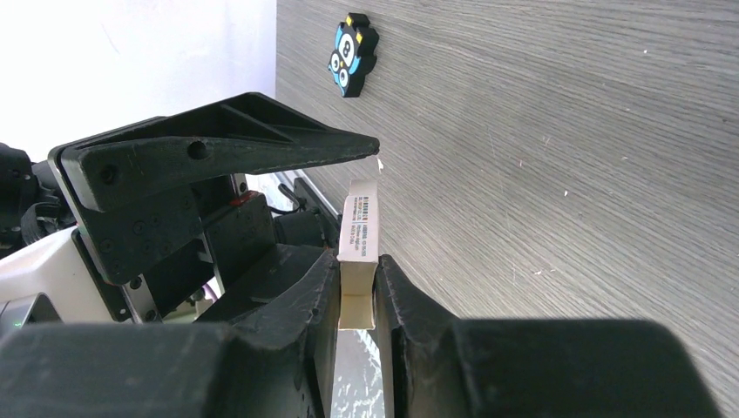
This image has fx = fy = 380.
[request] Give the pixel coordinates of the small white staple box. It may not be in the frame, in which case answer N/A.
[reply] (362, 222)
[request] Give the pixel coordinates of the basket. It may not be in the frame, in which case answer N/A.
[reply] N/A
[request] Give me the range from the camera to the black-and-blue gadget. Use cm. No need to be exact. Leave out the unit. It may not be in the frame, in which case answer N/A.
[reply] 36
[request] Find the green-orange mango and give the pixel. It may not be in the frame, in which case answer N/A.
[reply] N/A
